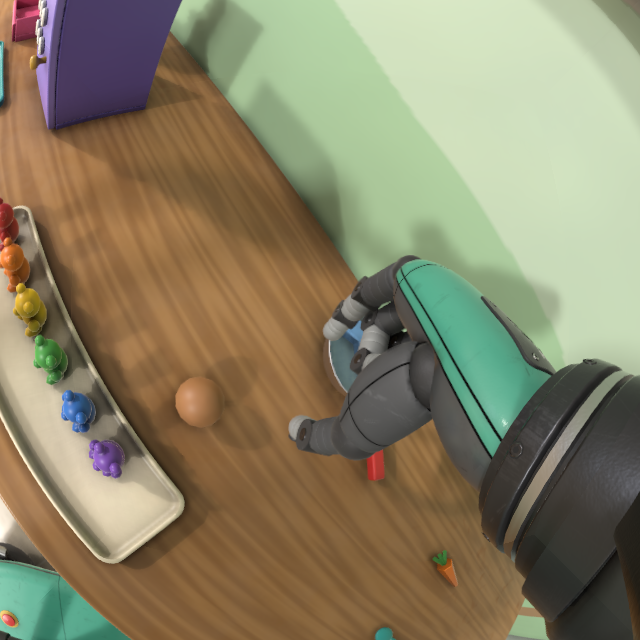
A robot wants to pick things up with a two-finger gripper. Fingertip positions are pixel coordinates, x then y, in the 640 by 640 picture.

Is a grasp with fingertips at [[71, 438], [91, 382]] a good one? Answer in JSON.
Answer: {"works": true}

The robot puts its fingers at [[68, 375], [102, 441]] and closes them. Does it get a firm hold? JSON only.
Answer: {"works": false, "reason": "blocked"}

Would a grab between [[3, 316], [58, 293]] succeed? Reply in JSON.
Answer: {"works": true}

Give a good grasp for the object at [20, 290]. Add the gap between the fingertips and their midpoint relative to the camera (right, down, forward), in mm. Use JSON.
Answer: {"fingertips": [[11, 310], [55, 322]], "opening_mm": 42, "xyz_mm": [-213, -3, 168]}

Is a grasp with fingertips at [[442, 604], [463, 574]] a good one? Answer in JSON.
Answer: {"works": false, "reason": "slips"}

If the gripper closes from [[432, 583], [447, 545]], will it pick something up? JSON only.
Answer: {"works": true}

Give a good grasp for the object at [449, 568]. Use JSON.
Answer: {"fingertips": [[431, 586], [454, 557]]}

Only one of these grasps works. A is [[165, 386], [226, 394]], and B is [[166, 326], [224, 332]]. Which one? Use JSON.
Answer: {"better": "A", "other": "misses"}

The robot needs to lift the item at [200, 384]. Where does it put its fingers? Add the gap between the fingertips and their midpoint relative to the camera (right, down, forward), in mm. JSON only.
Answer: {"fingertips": [[180, 369], [211, 438]], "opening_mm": 60, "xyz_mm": [-99, 67, 234]}

